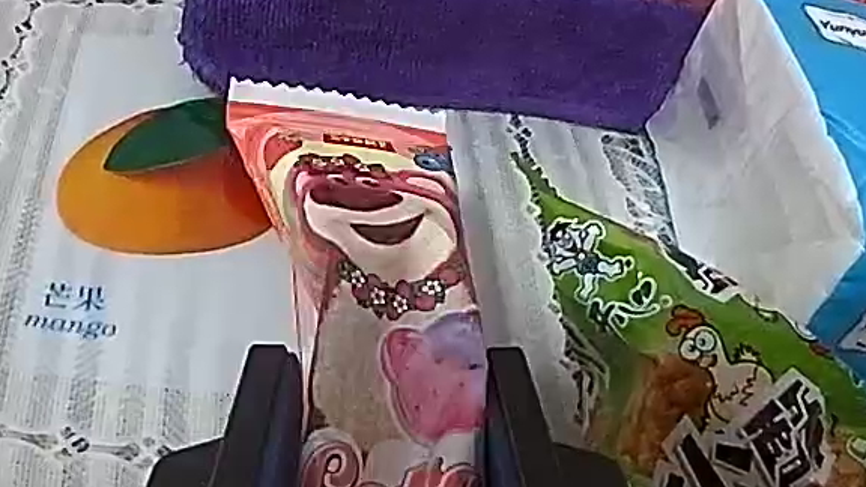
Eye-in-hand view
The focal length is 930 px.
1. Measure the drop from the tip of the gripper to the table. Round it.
Approximately 3 cm
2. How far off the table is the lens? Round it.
Approximately 14 cm
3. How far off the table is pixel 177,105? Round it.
Approximately 0 cm
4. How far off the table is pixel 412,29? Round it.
Approximately 2 cm
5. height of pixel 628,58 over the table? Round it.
Approximately 2 cm
